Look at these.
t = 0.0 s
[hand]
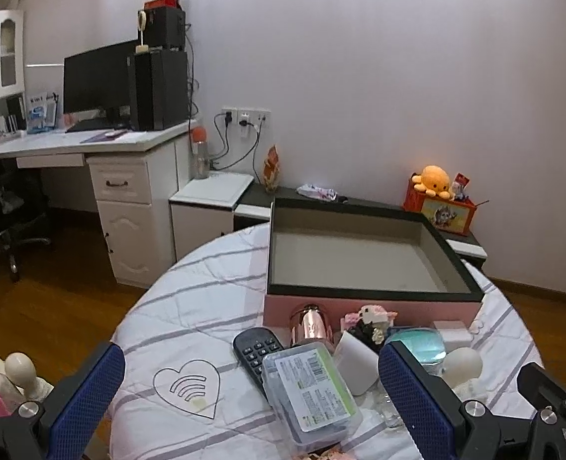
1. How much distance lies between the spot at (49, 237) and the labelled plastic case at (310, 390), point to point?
206.6 cm
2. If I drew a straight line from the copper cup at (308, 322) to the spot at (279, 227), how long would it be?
25.7 cm
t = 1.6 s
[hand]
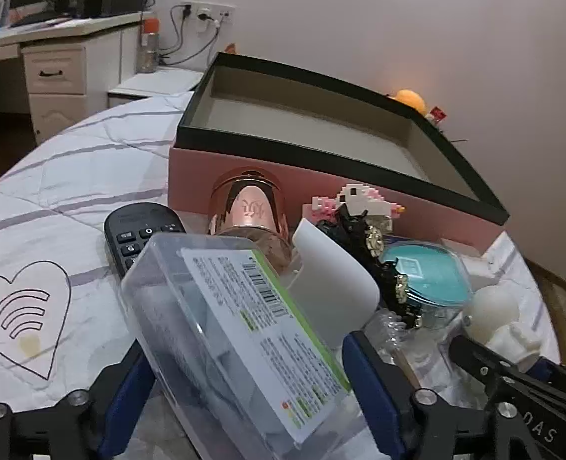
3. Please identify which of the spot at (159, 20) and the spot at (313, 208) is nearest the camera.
the spot at (313, 208)
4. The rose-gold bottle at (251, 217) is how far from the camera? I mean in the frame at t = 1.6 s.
15.2 cm
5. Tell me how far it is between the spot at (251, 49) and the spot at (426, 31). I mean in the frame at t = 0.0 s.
85.8 cm
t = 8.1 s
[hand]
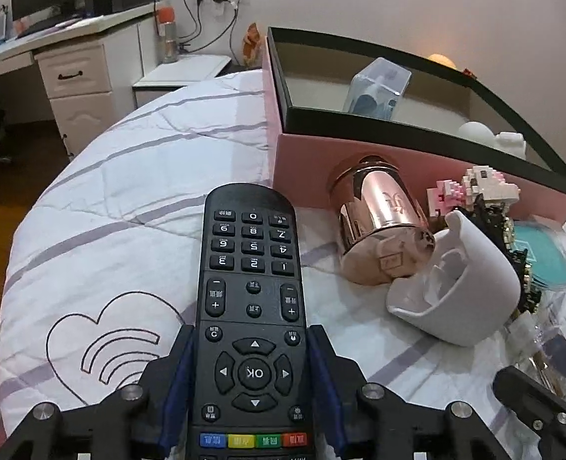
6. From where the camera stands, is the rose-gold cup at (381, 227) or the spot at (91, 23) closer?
the rose-gold cup at (381, 227)
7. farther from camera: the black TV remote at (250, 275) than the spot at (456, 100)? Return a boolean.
false
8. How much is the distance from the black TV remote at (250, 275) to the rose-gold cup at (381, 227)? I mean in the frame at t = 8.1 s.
5.8 cm
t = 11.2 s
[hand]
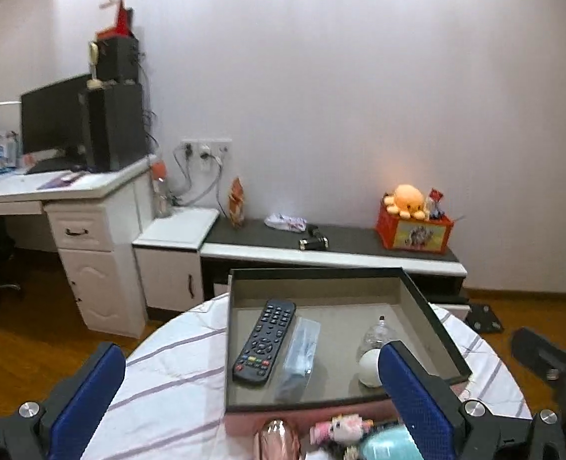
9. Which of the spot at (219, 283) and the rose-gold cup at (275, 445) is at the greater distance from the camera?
the spot at (219, 283)
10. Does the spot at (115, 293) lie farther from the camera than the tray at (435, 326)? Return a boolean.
true
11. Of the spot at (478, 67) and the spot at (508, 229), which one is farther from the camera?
the spot at (508, 229)
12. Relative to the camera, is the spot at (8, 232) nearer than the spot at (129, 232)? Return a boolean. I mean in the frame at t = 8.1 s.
false
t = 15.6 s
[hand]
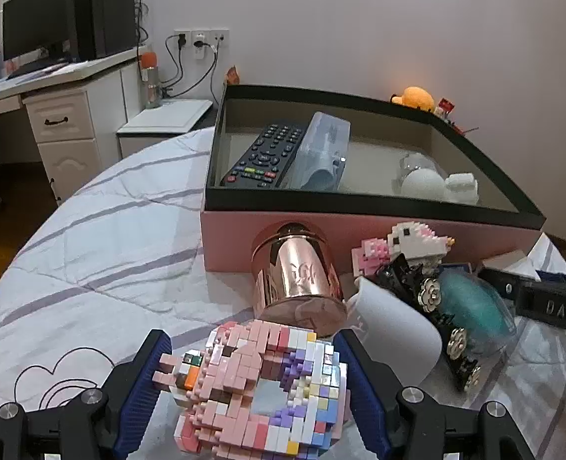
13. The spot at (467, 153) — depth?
30.7 cm
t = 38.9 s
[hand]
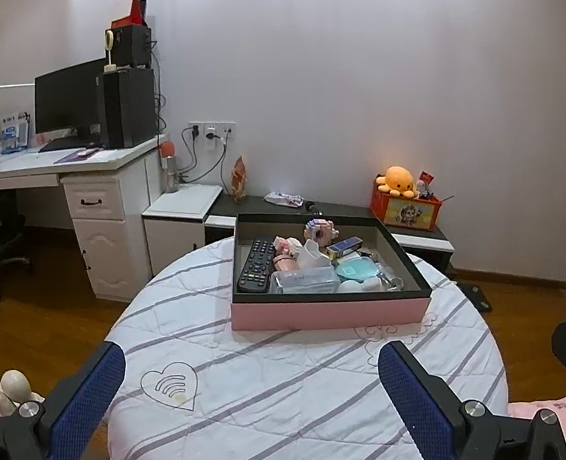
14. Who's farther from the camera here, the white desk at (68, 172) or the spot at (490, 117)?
the spot at (490, 117)
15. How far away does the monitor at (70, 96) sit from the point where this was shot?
124.2 cm
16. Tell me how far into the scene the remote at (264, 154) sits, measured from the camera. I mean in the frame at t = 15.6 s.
27.6 cm
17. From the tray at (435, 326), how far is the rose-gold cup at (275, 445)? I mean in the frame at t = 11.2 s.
26.7 cm
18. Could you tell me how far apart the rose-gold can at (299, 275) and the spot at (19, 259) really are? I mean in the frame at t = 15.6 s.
20.3 cm
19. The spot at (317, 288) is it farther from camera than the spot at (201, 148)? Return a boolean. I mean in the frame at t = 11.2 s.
false
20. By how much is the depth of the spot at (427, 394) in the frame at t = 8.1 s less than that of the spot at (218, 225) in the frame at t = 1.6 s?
4.6 cm
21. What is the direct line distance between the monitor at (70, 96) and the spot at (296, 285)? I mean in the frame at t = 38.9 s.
162.8 cm
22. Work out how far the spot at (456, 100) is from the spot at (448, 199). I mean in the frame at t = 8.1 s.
30.6 cm
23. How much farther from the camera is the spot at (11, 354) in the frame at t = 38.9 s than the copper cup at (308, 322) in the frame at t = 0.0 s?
61.0 cm
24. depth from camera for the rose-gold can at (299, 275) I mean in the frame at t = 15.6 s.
14.4 cm
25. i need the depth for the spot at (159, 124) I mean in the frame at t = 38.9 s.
147.9 cm
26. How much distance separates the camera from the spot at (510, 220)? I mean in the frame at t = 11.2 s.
147.3 cm
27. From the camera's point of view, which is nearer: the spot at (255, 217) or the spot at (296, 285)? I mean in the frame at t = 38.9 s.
the spot at (296, 285)
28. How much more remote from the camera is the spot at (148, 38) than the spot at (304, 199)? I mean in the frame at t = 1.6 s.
84.0 cm
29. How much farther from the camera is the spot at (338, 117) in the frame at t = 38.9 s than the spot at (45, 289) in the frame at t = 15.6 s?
130.4 cm
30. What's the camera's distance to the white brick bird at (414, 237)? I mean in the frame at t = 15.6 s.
14.8 cm
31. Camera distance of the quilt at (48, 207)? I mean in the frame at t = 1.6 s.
15.8 cm
